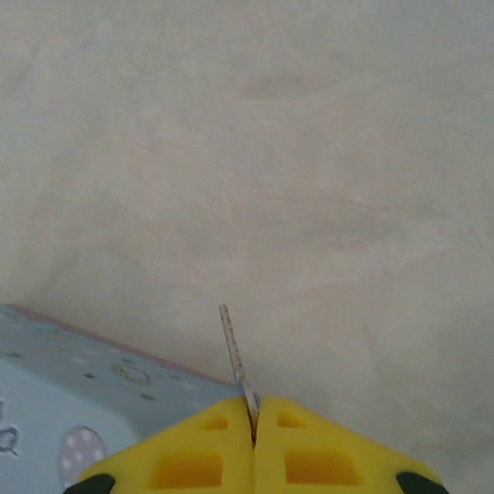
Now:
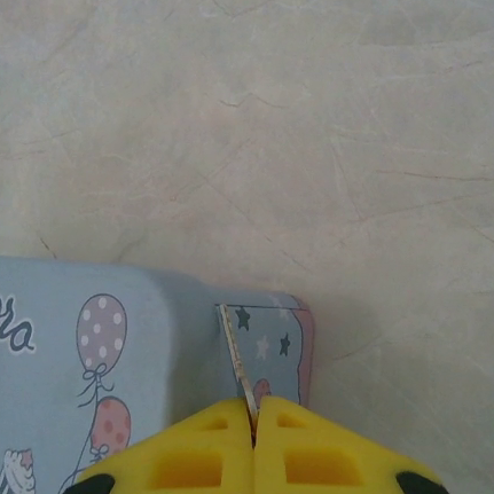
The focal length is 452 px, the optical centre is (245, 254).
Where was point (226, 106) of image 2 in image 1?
[140, 147]
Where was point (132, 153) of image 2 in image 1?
[63, 188]
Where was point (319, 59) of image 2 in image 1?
[210, 109]
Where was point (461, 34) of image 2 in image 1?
[309, 91]
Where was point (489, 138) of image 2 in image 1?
[330, 168]
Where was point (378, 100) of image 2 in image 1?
[253, 141]
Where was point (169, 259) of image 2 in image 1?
[95, 276]
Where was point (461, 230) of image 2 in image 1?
[312, 239]
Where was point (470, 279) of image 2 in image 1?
[320, 275]
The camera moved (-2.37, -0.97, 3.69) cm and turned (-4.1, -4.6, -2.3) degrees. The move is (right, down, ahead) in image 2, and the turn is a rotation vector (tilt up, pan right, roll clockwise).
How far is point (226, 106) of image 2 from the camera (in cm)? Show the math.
In image 1: (140, 147)
Lens distortion: small
With the camera's turn undone = (140, 147) rotated by (4.1, 4.6, 2.3) degrees = (181, 111)
Disparity in x = 181 - 226 = -45 px
Pixels from centre = 181 - 245 = -64 px
Depth = (focal length × move right - pixels from centre × move ahead) / disparity = (452 × (-2.37) - (-64) × 3.69) / (-45) = (-1071.24 - (-236.16)) / (-45) = -835.08 / (-45) = 18.6 cm
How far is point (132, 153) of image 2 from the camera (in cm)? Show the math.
In image 1: (63, 188)
Lens distortion: small
With the camera's turn undone = (63, 188) rotated by (4.1, 4.6, 2.3) degrees = (105, 150)
Disparity in x = 105 - 132 = -27 px
Pixels from centre = 105 - 245 = -140 px
Depth = (focal length × move right - pixels from centre × move ahead) / disparity = (452 × (-2.37) - (-140) × 3.69) / (-27) = (-1071.24 - (-516.6)) / (-27) = -554.64 / (-27) = 20.5 cm
